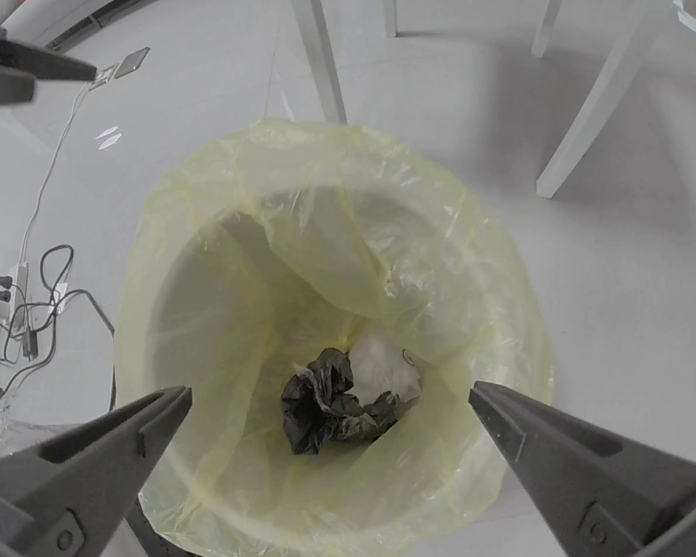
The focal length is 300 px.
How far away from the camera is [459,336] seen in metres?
0.182

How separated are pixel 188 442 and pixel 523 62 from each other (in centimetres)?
79.1

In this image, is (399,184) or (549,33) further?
(549,33)

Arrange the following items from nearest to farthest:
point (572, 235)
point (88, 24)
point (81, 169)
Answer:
point (572, 235), point (81, 169), point (88, 24)

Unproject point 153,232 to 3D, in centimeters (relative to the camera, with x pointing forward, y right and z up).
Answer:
(19.4, -14.2, 3.1)

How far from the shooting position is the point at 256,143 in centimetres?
19.3

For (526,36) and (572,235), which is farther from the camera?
(526,36)

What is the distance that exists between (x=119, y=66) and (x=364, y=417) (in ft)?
4.360

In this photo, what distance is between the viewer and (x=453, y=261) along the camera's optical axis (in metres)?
0.174

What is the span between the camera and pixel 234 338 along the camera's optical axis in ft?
0.786

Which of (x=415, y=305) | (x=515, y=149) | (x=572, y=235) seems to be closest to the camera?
(x=415, y=305)

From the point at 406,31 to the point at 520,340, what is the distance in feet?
2.387

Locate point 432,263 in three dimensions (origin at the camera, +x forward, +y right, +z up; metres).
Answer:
(0.185, 0.052, 0.009)

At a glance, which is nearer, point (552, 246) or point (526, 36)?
point (552, 246)

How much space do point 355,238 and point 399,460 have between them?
0.155 metres

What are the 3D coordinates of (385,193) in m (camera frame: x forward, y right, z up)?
(0.179, 0.023, 0.051)

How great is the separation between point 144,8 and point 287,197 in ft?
5.784

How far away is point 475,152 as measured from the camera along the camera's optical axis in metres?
0.447

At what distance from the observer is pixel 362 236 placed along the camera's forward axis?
0.667 feet

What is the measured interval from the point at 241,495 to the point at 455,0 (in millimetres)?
1019

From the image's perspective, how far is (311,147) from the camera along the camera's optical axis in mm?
187

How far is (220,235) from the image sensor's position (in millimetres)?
200

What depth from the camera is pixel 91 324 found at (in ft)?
1.566
